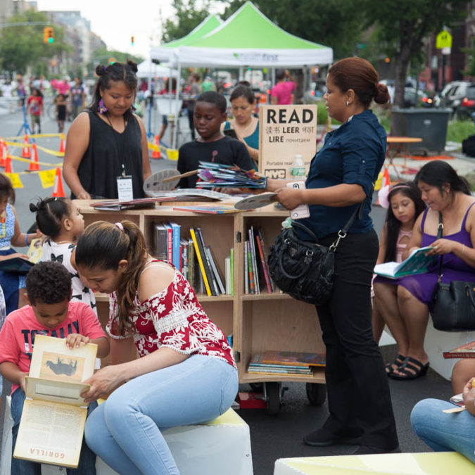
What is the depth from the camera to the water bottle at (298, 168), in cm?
521.7
